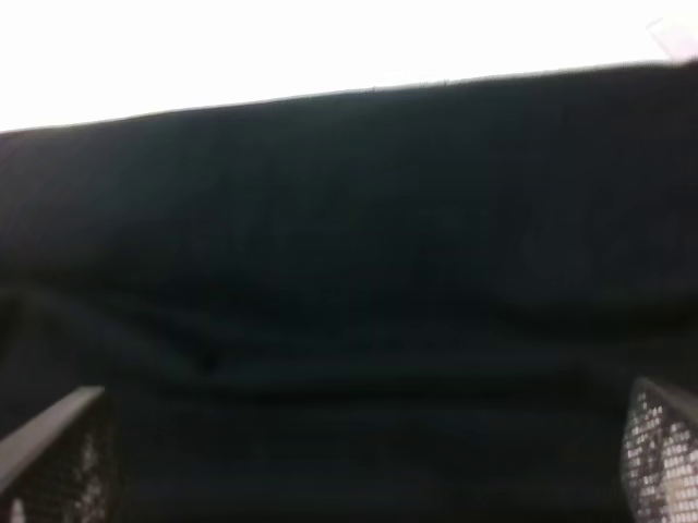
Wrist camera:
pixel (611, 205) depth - 246 mm
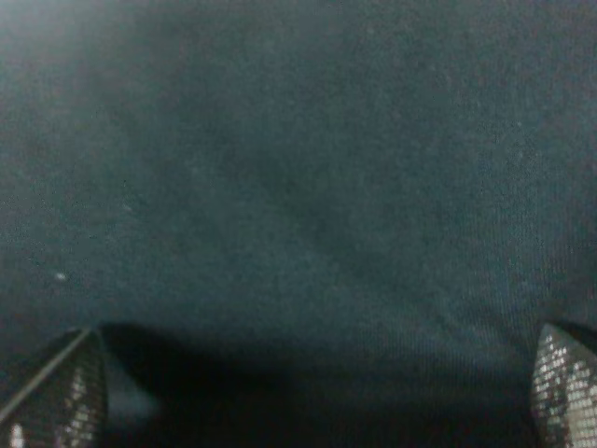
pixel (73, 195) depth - 137 mm
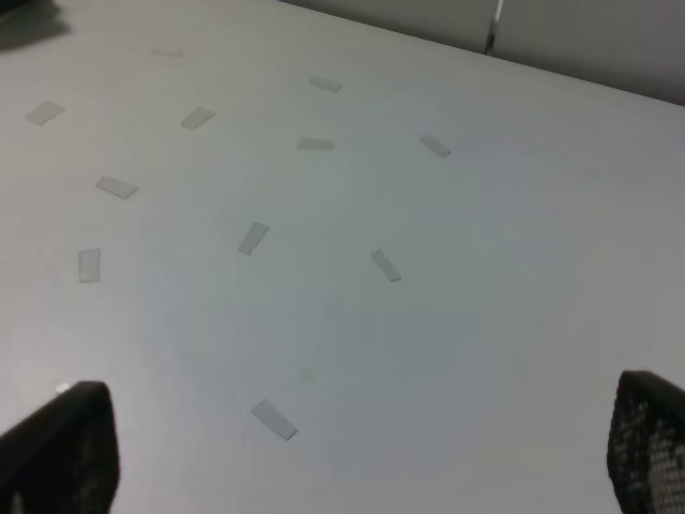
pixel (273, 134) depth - 570 mm
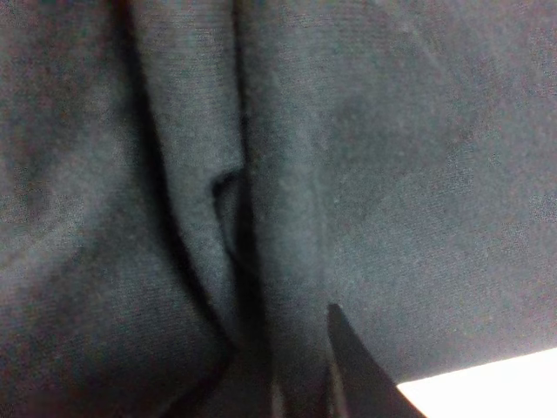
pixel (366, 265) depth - 131 mm
